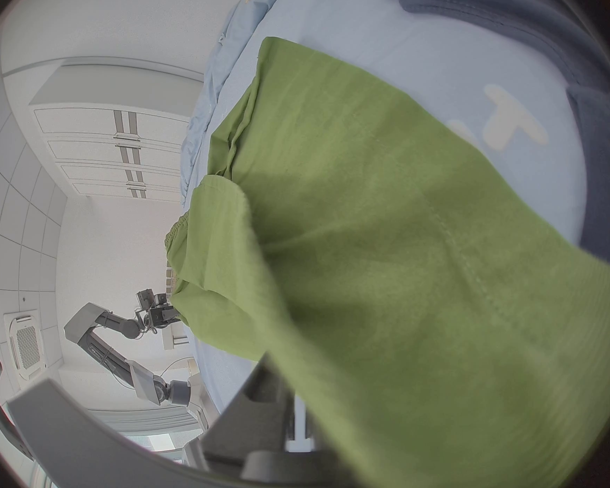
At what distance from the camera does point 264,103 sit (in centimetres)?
13.4

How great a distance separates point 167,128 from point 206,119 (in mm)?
930

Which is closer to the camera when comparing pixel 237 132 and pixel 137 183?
pixel 237 132

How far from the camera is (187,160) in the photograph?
2.559 ft

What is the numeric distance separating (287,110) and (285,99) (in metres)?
0.01

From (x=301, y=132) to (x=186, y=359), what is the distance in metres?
3.67

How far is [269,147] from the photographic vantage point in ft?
0.41

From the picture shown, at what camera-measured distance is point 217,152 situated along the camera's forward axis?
0.657ft

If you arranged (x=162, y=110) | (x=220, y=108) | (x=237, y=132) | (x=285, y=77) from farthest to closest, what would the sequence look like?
(x=162, y=110)
(x=220, y=108)
(x=237, y=132)
(x=285, y=77)

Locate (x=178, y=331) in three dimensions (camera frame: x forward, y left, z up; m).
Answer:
(2.633, 2.266, -1.608)

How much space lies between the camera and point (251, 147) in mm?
149

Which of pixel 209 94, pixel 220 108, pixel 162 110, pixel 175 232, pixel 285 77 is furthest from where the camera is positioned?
pixel 162 110

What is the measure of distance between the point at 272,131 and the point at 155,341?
3.56 m

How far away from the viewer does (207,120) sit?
0.53 metres

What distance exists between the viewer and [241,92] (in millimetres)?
235

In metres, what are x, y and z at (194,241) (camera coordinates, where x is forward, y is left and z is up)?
(0.210, 0.142, 0.002)

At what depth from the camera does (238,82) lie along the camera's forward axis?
10.60 inches

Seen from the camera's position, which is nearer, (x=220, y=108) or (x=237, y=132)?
(x=237, y=132)

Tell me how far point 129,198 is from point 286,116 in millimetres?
2860

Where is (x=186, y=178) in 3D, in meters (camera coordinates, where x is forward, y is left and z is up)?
(0.904, 0.698, 0.389)

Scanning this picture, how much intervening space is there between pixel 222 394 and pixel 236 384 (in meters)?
0.13

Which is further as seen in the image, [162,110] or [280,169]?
[162,110]

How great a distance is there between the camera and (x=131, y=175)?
52.59 inches
